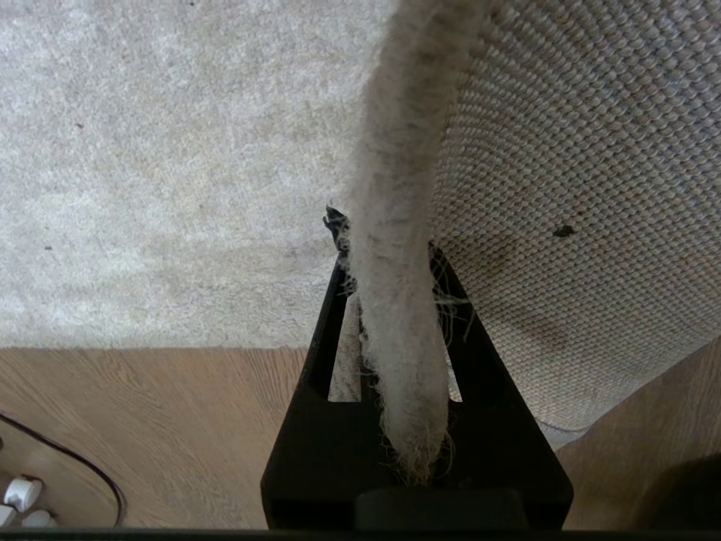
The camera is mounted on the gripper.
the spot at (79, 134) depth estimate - 298 millimeters
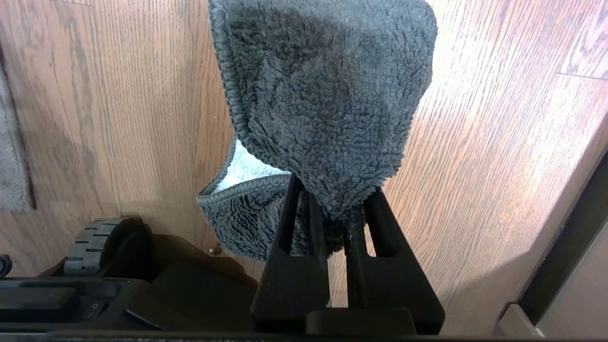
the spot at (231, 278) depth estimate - 528 millimeters
